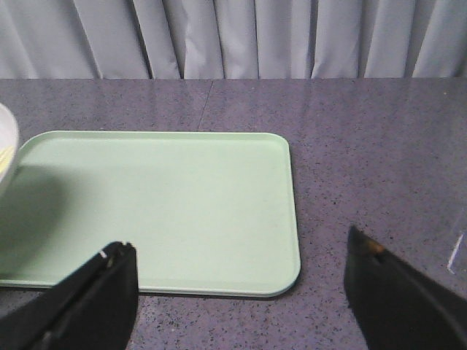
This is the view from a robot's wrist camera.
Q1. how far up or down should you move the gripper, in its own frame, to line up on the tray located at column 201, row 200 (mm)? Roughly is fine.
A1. 116 mm down

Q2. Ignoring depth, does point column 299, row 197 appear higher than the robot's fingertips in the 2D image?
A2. Yes

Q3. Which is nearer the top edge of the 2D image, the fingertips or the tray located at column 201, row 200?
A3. The tray located at column 201, row 200

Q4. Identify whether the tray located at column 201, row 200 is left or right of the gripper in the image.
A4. Left

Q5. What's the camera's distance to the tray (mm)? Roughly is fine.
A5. 423 mm

